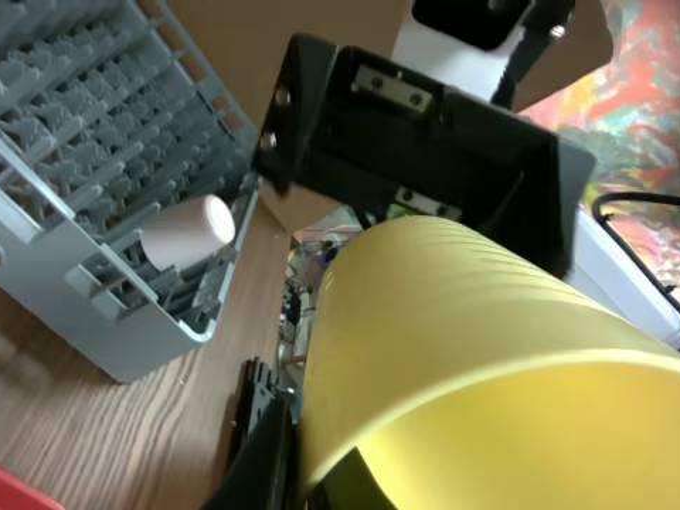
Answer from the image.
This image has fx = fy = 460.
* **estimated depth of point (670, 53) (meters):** 2.238
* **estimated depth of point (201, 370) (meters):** 0.550
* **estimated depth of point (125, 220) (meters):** 0.507
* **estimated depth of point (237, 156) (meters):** 0.743
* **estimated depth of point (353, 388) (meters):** 0.074
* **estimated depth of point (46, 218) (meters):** 0.350
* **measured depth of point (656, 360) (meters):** 0.069
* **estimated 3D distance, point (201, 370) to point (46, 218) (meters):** 0.271
